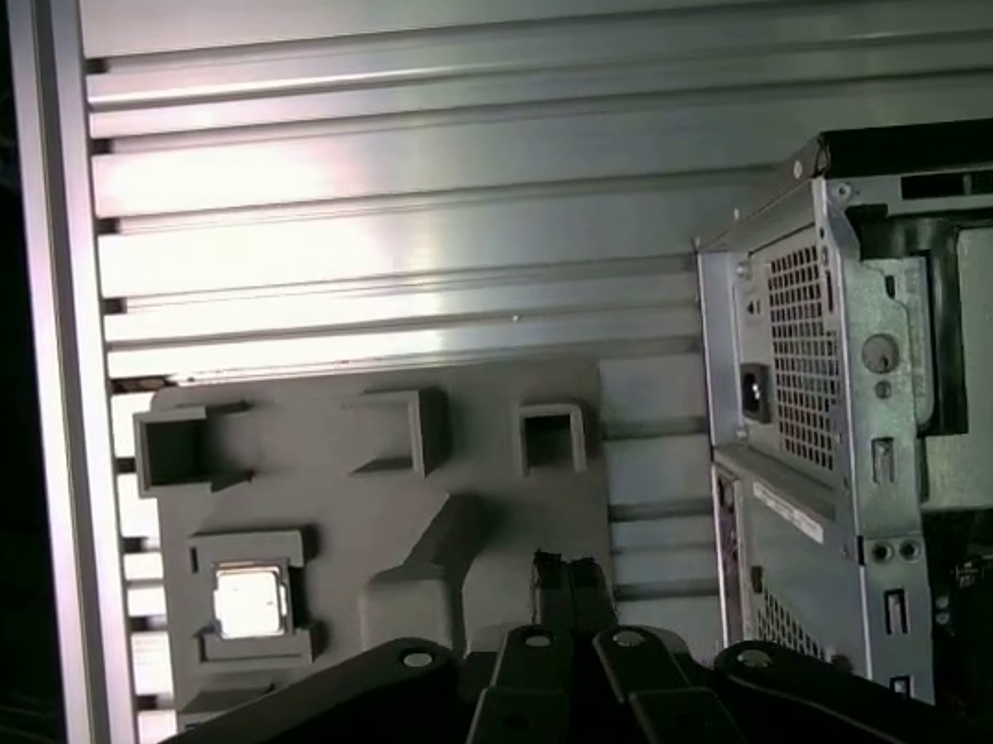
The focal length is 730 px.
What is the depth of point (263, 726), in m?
0.089
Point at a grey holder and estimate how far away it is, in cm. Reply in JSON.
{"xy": [320, 455], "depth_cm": 35.3}
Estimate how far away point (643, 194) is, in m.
0.353
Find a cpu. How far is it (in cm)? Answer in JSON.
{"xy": [250, 600], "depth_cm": 34.1}
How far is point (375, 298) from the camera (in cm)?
35.8
